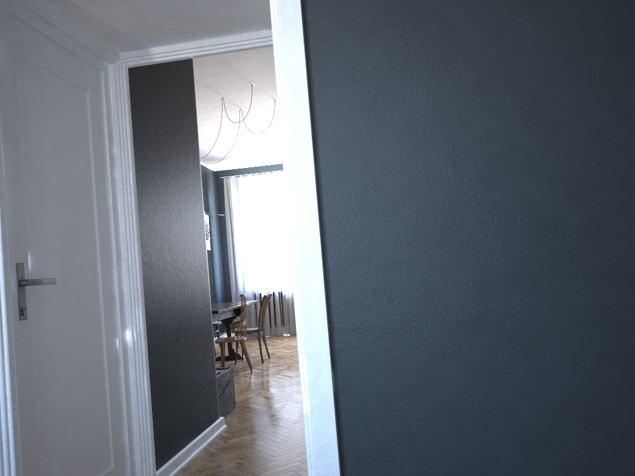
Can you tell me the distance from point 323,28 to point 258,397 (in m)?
3.69

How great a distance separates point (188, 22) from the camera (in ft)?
8.21

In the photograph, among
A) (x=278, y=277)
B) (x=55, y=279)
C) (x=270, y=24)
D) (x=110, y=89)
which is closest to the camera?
(x=55, y=279)

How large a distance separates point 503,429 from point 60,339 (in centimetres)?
172

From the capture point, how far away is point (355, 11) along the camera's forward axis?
65.3 inches

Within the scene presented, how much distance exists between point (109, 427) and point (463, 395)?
1.73 meters

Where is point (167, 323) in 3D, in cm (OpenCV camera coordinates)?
(-86, 44, 317)

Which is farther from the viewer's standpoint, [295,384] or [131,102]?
[295,384]

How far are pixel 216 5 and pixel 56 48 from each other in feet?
2.34

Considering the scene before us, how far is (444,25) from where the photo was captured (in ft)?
5.30

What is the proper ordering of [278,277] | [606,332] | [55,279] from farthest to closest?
[278,277] > [55,279] > [606,332]

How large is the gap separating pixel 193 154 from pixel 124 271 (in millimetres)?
1329

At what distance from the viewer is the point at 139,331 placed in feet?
8.95

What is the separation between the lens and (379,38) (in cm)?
164

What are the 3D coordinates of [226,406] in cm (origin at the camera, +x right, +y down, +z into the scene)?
(-70, 124, 425)

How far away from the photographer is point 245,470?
9.82 feet

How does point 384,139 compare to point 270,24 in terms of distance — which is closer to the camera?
point 384,139

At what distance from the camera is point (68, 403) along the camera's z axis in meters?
2.25

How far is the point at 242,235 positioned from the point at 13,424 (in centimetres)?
773

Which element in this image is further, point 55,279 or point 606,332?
point 55,279

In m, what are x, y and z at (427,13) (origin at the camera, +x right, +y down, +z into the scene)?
(0.33, -0.69, 1.62)

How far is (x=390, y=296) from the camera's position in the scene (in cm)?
162

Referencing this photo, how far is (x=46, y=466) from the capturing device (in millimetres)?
2089
